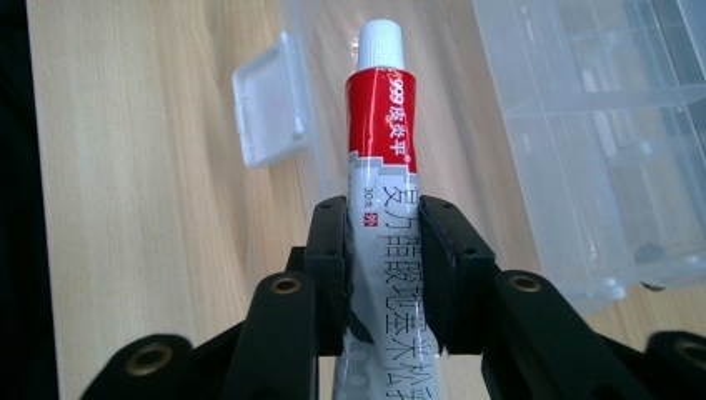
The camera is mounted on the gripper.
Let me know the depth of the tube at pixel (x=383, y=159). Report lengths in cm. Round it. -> It's 10 cm away.
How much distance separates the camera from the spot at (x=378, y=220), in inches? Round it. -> The spot at (x=378, y=220) sits about 4 in away.
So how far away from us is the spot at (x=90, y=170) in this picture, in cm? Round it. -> It's roughly 26 cm from the lens.
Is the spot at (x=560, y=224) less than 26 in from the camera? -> Yes.
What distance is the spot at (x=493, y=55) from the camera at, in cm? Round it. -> 37 cm, roughly.
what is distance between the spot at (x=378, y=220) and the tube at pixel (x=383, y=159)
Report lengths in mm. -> roughly 17 mm
